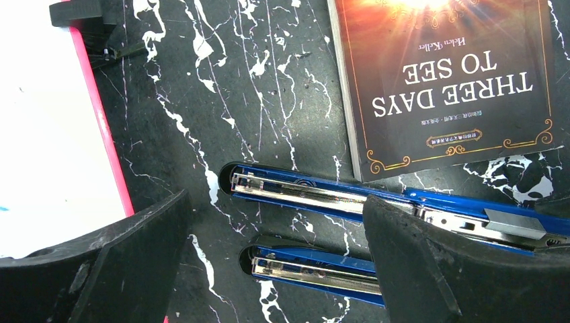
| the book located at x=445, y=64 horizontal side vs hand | right |
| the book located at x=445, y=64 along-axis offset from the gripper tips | 100 millimetres |
